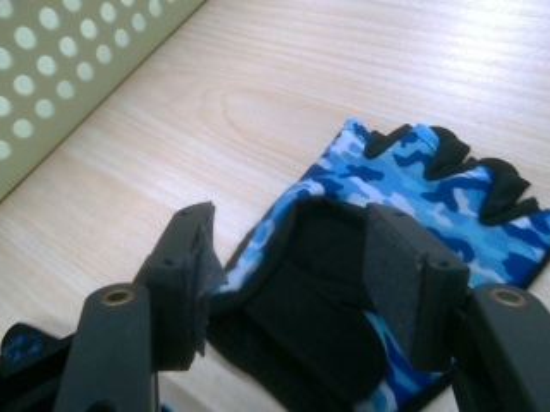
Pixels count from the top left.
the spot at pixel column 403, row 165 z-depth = 15.1 cm
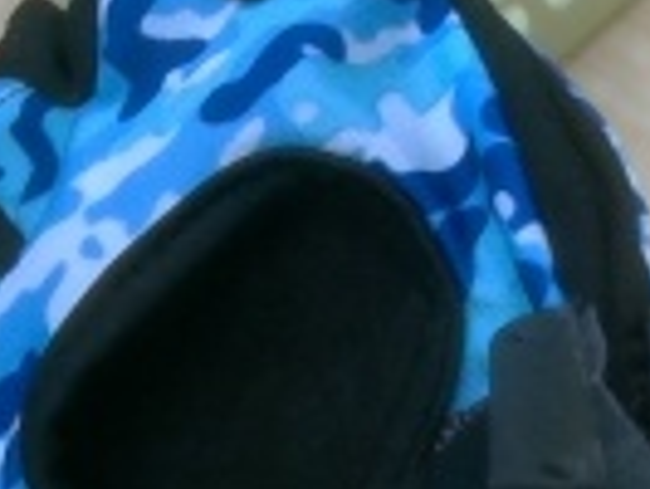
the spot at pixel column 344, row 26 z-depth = 12.2 cm
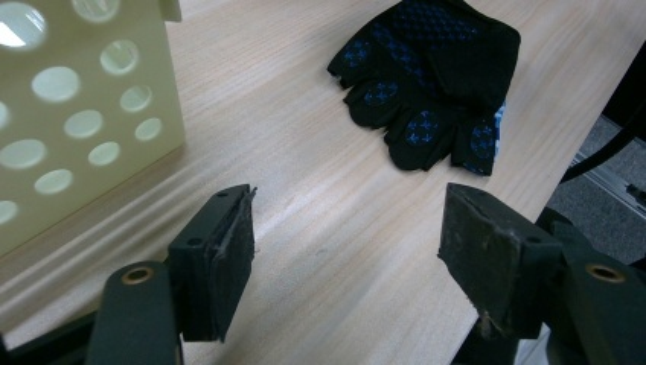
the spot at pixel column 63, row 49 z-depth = 6.7 cm
